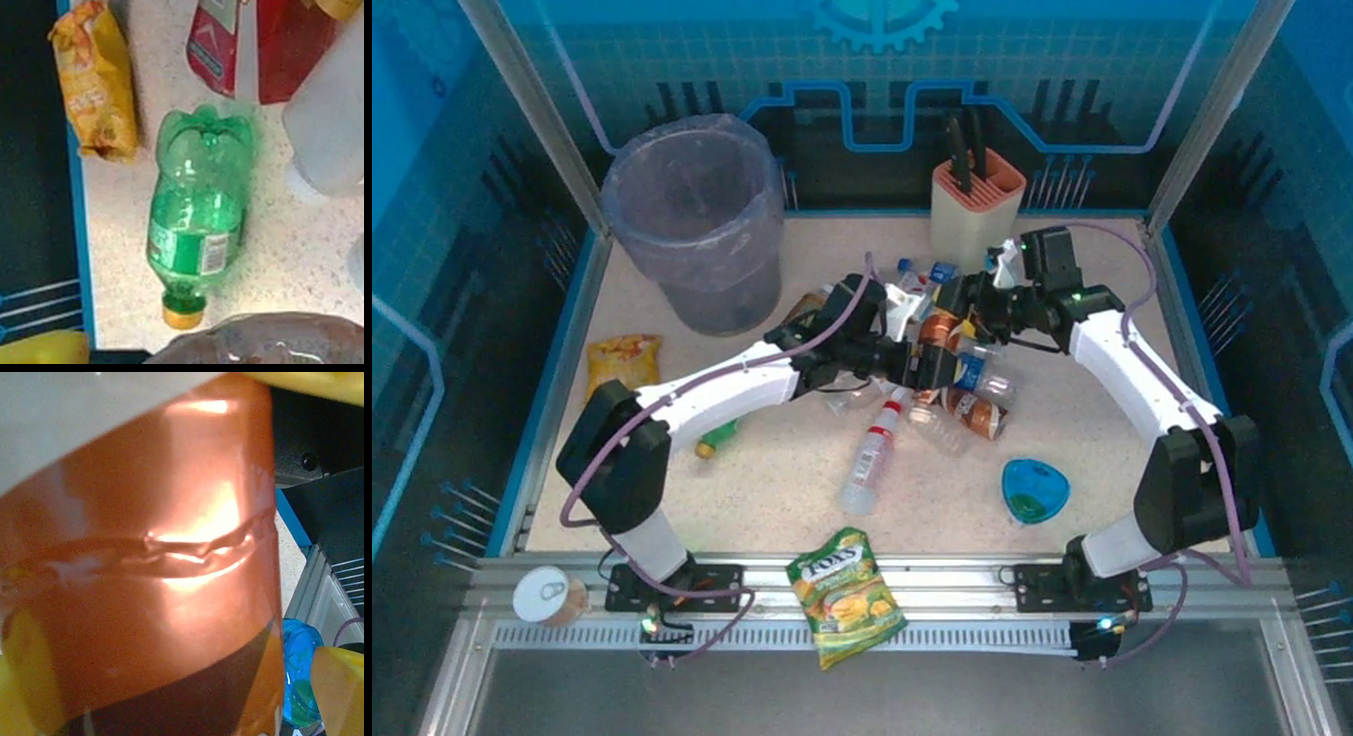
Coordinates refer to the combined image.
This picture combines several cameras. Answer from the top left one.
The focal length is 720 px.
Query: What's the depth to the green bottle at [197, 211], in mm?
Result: 462 mm
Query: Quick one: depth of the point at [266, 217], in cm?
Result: 46.9 cm
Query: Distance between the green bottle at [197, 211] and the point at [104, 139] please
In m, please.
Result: 0.209 m
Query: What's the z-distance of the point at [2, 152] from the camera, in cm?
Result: 79.2 cm
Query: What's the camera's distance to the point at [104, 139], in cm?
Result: 64.8 cm
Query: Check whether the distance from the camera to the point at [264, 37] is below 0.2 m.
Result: No
